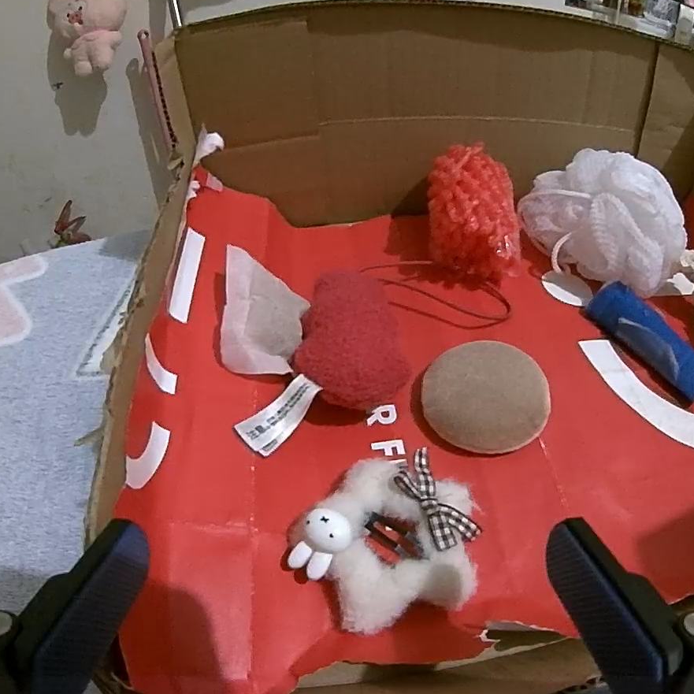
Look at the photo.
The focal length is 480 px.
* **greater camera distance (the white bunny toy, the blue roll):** The blue roll.
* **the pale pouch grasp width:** 3.3 centimetres.
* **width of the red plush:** 4.4 centimetres.
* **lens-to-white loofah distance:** 21.4 centimetres.
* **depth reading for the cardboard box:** 22.0 centimetres.
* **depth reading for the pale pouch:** 18.9 centimetres.
